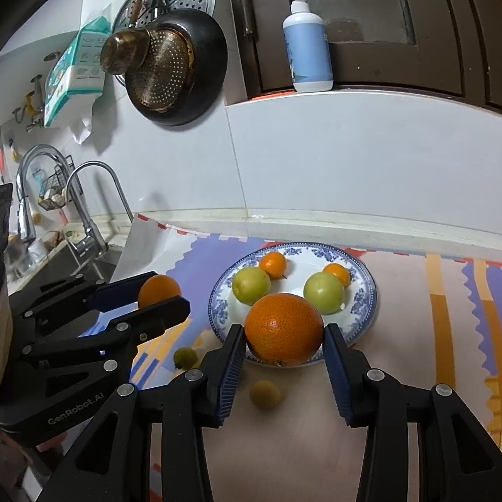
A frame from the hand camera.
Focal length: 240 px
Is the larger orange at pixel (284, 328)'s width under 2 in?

yes

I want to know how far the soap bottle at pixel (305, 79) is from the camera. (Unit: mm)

249 mm

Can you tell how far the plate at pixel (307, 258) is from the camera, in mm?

364 mm

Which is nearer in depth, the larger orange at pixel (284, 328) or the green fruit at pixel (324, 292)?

the larger orange

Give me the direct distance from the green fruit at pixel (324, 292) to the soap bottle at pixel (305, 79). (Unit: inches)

11.1 in

